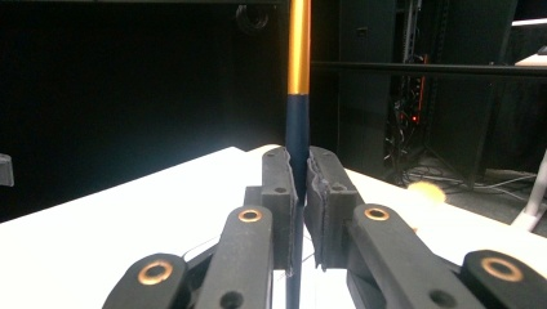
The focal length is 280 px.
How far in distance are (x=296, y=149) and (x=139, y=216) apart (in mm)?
335

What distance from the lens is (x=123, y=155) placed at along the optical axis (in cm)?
93.9

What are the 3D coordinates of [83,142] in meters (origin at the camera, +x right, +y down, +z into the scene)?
(-0.587, -0.037, 0.861)

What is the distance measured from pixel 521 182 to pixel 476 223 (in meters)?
1.789

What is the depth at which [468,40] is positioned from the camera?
1367 mm

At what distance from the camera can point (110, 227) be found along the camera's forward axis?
35.0cm

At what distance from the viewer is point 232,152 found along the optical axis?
55.7 cm

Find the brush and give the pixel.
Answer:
(297, 84)

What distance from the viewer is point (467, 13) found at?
4.547 ft

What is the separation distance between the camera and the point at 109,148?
0.909 m

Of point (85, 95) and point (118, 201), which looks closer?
point (118, 201)

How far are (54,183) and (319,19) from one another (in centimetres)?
128.9

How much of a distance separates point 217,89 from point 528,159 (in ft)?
5.249

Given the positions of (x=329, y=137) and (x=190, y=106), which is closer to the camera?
(x=190, y=106)

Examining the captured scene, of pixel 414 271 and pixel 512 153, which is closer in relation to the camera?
pixel 414 271

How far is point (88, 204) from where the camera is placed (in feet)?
1.321

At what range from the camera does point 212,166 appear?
50.2cm

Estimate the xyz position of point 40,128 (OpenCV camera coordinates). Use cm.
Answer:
(-66.2, -7.5, 79.3)
